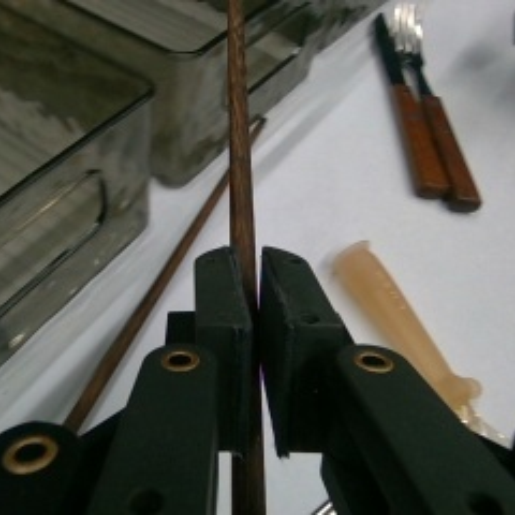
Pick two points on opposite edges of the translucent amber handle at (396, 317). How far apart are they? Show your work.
Physical size ≈ 7.9 cm
Opposite edges: (345, 252), (467, 407)
Apparent size = √((467 − 345)² + (407 − 252)²) = 197 px
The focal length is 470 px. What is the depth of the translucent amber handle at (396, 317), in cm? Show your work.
Distance = focal length × physical size ÷ apparent size = 470 × 7.9 ÷ 197 = 18.8 cm
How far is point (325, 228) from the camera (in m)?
0.239
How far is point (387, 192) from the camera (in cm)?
25.9
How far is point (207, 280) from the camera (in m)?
0.090
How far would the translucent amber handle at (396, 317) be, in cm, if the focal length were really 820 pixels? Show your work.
Distance = focal length × physical size ÷ apparent size = 820 × 7.9 ÷ 197 = 32.9 cm
